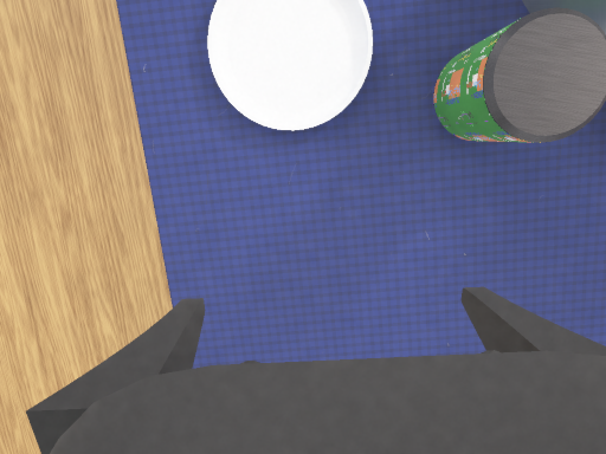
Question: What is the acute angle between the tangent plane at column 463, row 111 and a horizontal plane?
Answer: 90°

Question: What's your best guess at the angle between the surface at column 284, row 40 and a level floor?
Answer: 0°

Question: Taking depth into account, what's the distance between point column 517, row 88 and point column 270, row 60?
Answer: 19.0 cm

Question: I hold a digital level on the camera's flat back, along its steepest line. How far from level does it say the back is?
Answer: 13°

